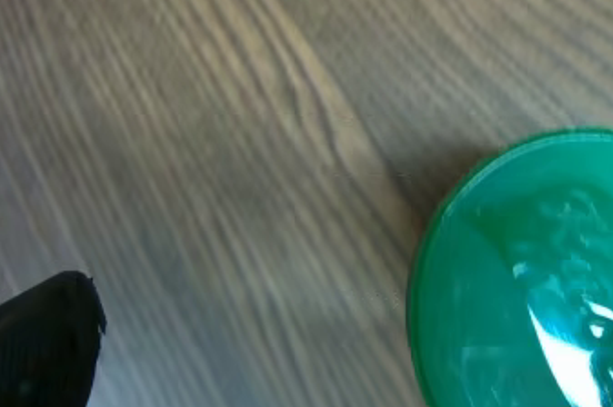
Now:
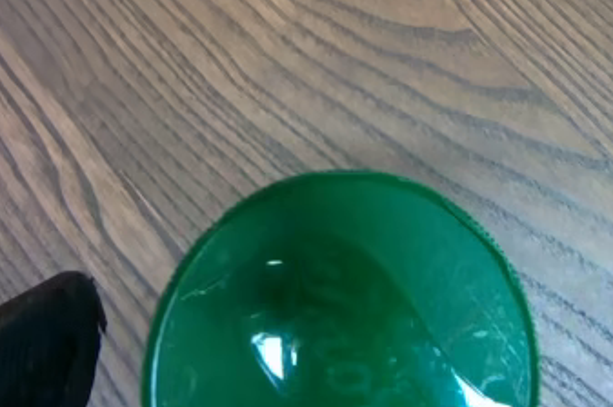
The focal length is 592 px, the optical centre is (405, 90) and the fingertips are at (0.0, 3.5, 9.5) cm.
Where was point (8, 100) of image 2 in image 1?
[254, 21]
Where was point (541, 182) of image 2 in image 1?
out of view
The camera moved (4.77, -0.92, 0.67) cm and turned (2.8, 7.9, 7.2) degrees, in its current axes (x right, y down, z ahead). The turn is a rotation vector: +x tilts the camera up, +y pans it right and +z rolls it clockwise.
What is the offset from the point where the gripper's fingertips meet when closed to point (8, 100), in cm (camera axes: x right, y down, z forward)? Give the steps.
In image 1: (254, 21)
Lens distortion: small
With the camera's turn undone = (254, 21) rotated by (-2.8, -7.9, -7.2) degrees = (158, 73)
Disparity in x = 158 − 8 = 150 px
Pixels from centre = 158 − 405 = -247 px
Depth = (focal length × move right − pixels from centre × move ahead) / disparity = (592 × 4.77 − (-247) × 0.67) / 150 = (2823.84 − (-165.49)) / 150 = 2989.33 / 150 = 19.9 cm
Right of the camera ≈ -13.5 cm
Down from the camera ≈ 0.4 cm
From the fingertips = (right, down, depth) − fingertips = (-13.5, 0.4, 19.9) − (0.0, 3.5, 9.5) = (-13.5, -3.1, 10.4) cm
Between the fingers? no
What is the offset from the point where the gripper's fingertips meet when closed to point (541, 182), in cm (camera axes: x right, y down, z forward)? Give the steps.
In image 1: out of view, so can't triangulate
Estimated depth ≈ 19.5 cm
Right of the camera = (x − centre x) × depth / focal length = (541 − 405) × 19.5 / 592 = 4.5 cm
Down from the camera = (y − centre y) × depth / focal length = (182 − 90) × 19.5 / 592 = 3.0 cm
From the fingertips = (right, down, depth) − fingertips = (4.5, 3.0, 19.5) − (0.0, 3.5, 9.5) = (4.5, -0.5, 10.0) cm
Between the fingers? no
